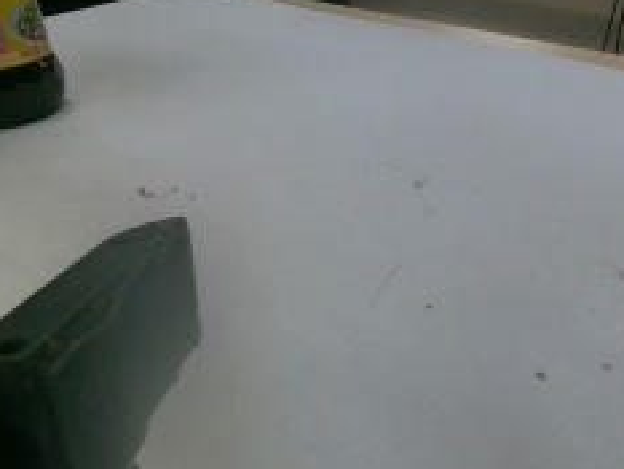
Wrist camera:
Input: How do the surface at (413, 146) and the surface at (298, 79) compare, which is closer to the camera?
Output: the surface at (413, 146)
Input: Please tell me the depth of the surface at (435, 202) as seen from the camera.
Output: 261 mm
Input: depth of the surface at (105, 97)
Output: 401 mm
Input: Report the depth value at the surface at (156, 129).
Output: 352 mm
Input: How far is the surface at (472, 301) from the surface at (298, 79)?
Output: 249 mm
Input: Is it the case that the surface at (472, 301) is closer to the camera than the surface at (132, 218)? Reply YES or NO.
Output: YES
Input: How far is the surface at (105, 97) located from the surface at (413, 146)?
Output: 213 mm
